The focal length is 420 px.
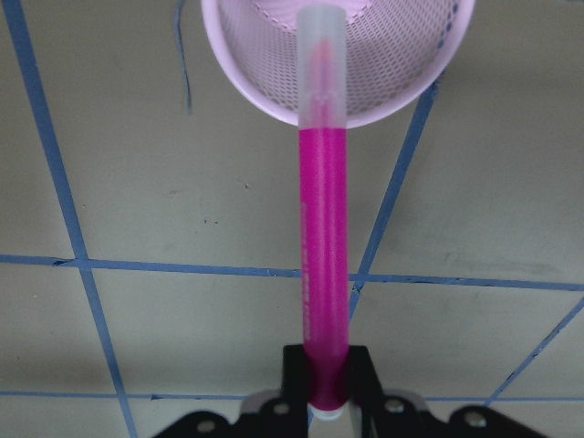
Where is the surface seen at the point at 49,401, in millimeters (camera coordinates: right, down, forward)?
(-296, 221, 512)

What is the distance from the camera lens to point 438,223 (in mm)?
345

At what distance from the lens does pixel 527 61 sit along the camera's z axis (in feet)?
0.845

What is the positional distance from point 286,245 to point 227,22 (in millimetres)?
220

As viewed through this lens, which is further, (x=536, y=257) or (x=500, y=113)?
(x=536, y=257)

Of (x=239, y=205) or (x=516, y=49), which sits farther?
(x=239, y=205)

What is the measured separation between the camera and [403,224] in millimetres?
345

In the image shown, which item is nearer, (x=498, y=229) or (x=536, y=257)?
(x=498, y=229)

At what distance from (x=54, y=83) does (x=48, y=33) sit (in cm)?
3.0

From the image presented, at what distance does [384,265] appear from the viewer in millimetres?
377

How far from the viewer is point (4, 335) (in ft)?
1.374

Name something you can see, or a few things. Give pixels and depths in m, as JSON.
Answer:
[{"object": "pink pen", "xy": [324, 275], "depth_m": 0.135}]

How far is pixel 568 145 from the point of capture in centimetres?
30.0

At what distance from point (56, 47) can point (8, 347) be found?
339 millimetres

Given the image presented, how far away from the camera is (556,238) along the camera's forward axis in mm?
365

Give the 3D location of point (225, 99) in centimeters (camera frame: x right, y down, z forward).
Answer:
(-4.2, -7.5, 26.5)

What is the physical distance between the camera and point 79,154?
28.5 centimetres

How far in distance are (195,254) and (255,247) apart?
50mm
